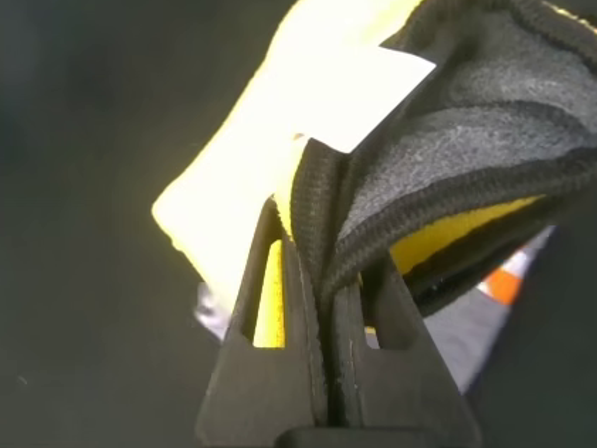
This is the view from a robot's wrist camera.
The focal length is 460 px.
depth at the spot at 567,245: 301 mm.
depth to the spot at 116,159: 328 mm.
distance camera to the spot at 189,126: 323 mm.
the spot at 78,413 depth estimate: 330 mm.
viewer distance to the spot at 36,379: 334 mm.
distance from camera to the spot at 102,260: 329 mm.
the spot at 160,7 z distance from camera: 326 mm.
